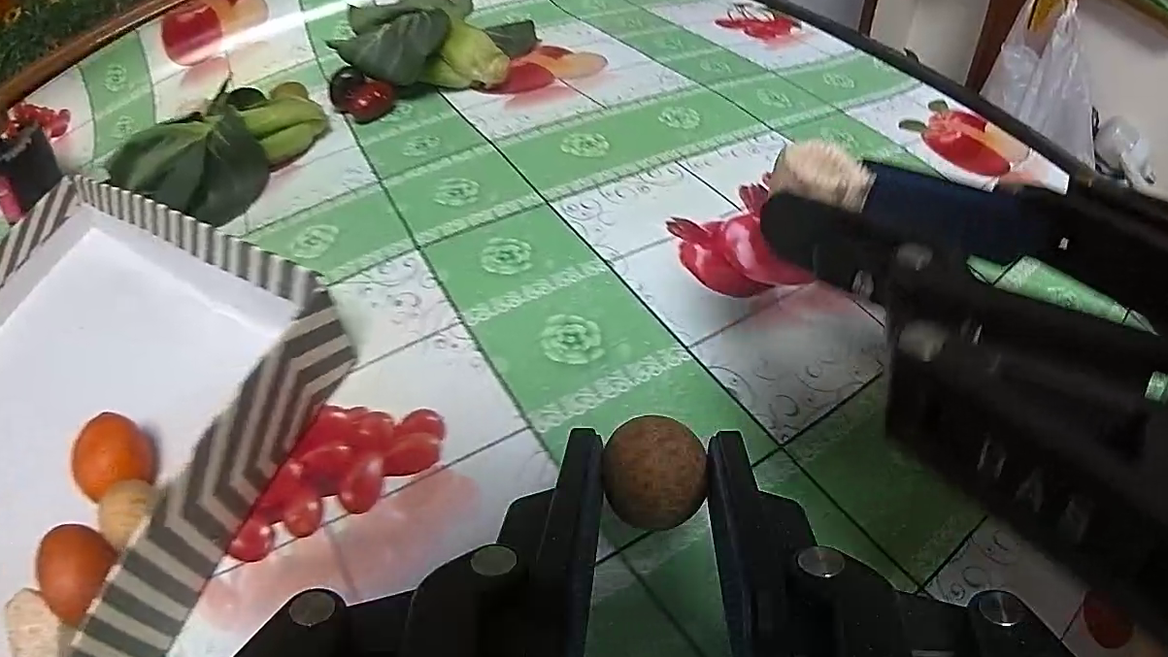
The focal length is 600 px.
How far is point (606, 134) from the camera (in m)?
0.294
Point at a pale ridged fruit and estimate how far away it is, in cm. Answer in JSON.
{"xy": [820, 168], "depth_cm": 14.6}
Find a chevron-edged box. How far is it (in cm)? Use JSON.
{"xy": [243, 462], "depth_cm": 13.5}
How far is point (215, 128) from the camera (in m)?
0.229
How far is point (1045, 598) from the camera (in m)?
0.136
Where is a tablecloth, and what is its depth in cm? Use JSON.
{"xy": [505, 258], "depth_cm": 22.5}
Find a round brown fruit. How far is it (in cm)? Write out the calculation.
Position in the image: (655, 486)
Opposite edges: (653, 414), (657, 531)
Size in pixels = sqrt((657 - 653)**2 + (531 - 414)**2) = 117 px
True size ~ 2.3 cm
Depth = focal length * true size / size in pixels = 600 * 2.3 / 117 = 11.8 cm
